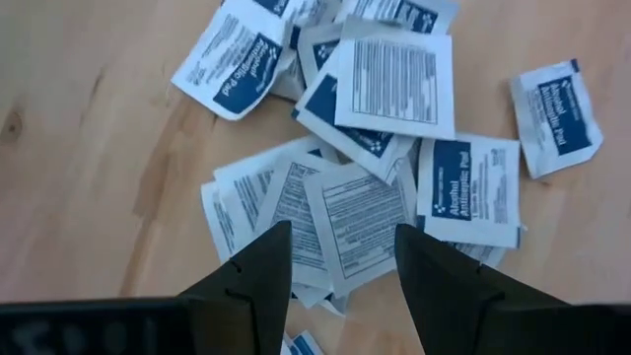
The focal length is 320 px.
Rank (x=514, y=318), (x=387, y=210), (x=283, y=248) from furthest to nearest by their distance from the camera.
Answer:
(x=387, y=210) → (x=283, y=248) → (x=514, y=318)

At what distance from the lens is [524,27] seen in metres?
0.16

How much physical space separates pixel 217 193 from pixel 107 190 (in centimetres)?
5.1

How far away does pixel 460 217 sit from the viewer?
0.14 metres

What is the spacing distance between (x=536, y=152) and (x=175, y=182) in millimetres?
173

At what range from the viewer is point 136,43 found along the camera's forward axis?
146 millimetres

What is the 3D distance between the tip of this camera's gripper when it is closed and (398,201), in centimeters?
3.9

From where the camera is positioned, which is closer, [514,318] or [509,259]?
[514,318]

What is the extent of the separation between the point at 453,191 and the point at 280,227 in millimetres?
85

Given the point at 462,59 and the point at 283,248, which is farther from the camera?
the point at 462,59

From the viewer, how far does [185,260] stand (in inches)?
5.74

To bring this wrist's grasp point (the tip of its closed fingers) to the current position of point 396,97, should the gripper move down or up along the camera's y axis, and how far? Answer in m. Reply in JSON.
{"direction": "up", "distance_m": 0.055}

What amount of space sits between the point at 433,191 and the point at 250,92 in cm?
9.2

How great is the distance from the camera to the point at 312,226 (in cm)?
12.8

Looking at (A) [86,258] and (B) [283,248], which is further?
(A) [86,258]

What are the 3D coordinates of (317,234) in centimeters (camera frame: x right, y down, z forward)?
(0.0, 2.1, 12.7)

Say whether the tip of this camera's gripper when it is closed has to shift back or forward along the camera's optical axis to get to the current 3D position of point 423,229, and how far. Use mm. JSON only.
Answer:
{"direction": "forward", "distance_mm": 30}

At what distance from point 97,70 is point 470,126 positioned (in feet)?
0.58

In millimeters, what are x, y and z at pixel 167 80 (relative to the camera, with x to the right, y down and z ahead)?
(-70, -46, 146)

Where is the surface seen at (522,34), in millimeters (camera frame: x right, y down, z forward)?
(102, -73, 157)

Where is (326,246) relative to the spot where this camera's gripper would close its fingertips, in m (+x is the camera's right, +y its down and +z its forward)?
(-0.007, 0.007, 0.018)

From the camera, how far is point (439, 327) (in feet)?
0.25

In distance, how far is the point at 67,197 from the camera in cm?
14.3

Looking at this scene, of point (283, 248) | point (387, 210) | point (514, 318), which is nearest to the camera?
point (514, 318)

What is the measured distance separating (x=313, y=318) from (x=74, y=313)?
0.13 metres

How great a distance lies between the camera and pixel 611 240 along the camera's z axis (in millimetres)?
159

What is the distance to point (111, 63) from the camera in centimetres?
14.5
